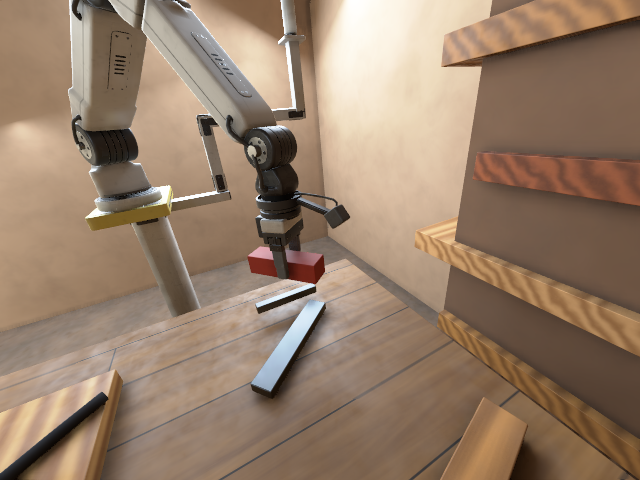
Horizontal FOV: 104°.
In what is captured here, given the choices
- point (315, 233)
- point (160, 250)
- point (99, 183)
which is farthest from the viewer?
point (315, 233)

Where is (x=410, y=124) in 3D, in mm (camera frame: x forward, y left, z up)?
(1404, -503, 642)

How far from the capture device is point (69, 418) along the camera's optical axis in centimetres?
34.5

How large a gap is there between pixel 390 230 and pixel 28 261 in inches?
99.09

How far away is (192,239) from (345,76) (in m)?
1.764

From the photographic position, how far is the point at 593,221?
1.676 feet

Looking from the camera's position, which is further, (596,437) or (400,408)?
(596,437)

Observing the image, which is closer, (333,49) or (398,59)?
(398,59)

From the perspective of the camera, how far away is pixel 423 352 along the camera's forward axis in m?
0.446

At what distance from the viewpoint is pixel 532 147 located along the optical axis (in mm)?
568

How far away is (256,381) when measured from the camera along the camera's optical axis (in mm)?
403

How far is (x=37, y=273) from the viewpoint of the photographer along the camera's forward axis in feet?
5.833

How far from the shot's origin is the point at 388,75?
1.450 m

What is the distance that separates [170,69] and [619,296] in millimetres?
2392

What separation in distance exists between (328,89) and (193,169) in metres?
1.252

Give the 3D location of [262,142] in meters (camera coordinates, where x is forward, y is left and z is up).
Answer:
(0.323, 0.073, 0.125)

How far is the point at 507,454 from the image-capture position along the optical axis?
0.287 meters

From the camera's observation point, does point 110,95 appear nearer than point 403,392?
No

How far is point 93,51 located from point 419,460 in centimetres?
75.1

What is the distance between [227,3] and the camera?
173.4cm

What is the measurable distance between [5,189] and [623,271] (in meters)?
2.786

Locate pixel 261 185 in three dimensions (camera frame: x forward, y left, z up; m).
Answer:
(0.343, 0.080, 0.074)

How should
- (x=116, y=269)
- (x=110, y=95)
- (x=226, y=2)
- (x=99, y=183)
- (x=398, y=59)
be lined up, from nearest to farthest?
(x=110, y=95) → (x=99, y=183) → (x=398, y=59) → (x=226, y=2) → (x=116, y=269)
